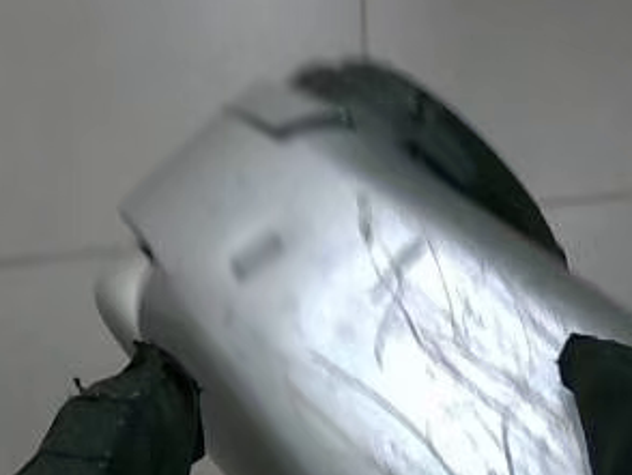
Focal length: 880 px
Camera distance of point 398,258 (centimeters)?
12.8 cm
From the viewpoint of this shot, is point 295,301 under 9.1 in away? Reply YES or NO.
YES
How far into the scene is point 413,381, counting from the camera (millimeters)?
115 mm
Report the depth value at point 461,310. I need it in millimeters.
120 mm
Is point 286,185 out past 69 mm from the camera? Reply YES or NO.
YES
